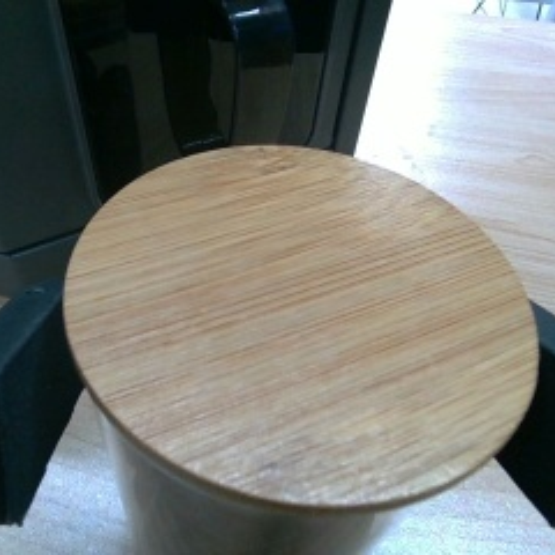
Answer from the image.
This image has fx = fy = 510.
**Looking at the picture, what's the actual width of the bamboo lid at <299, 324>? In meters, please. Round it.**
0.05 meters

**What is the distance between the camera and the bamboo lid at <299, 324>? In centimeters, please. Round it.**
5 centimeters

